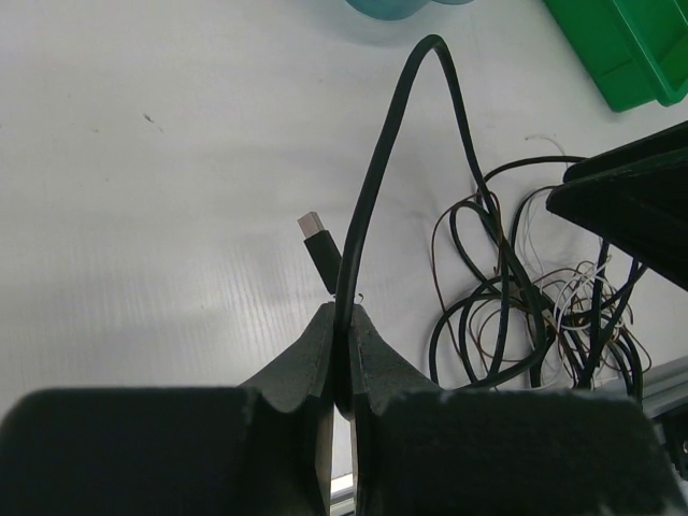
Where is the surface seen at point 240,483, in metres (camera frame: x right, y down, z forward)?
(-0.008, 0.018, 0.035)

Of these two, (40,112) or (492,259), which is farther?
(492,259)

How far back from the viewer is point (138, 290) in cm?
27.6

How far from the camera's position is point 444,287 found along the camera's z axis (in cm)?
35.7

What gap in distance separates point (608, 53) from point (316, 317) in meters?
0.487

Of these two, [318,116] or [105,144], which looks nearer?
[105,144]

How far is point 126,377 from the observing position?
0.882ft

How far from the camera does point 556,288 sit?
0.398 meters

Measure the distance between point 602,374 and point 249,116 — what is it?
1.337ft

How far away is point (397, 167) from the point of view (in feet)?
1.164

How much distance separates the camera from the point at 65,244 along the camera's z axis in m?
0.265

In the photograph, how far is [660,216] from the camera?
0.560ft

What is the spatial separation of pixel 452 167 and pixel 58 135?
301mm

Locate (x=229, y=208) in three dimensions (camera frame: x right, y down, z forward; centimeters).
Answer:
(-7.4, -4.2, 30.2)

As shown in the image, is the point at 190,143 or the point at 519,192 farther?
the point at 519,192

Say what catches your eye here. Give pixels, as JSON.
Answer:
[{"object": "black cable", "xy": [371, 183]}]

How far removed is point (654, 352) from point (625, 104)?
0.273 m

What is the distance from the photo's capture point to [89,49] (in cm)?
28.2
